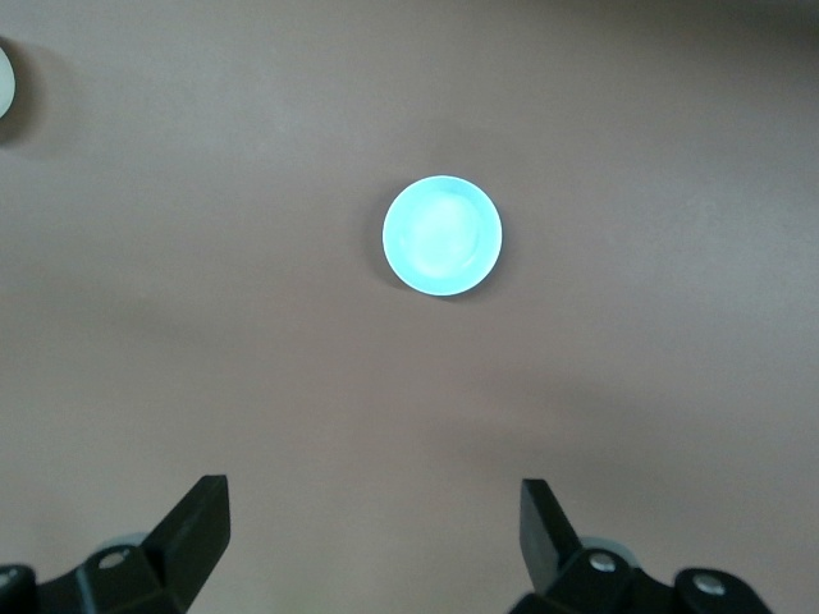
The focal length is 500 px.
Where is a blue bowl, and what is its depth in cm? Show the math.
Position in the image: (443, 234)
Edge pixels: (388, 208), (496, 262)
Size in the image = √((496 - 388)² + (262 - 208)²) = 121 px
Physical size ≈ 12.2 cm
Distance from the camera = focal length · physical size / size in the image = 500 · 12.2 / 121 = 50.4 cm
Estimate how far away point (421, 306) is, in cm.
55.4
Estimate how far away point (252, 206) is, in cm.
54.3
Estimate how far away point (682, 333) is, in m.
0.547
